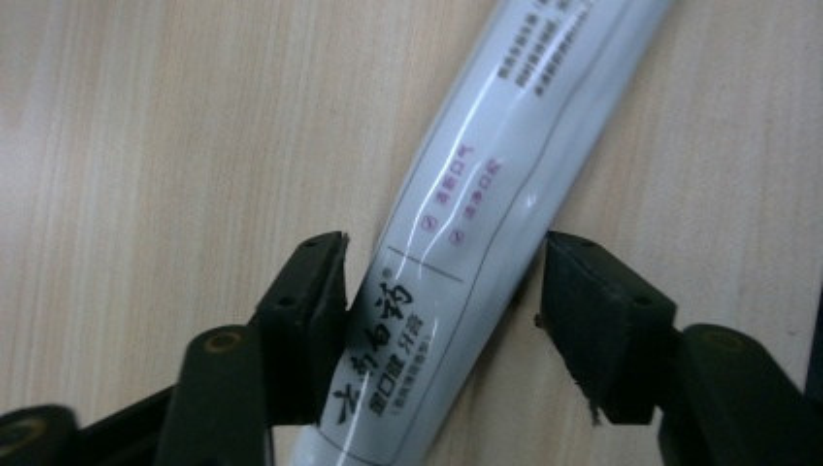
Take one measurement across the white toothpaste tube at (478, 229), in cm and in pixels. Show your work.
Physical size ≈ 3.5 cm
Edge pixels: (402, 188), (531, 259)
Size in pixels = √((531 - 402)² + (259 - 188)²) = 147 px
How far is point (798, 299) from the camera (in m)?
0.102
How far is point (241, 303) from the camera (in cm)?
12.8
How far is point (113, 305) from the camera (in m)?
0.136
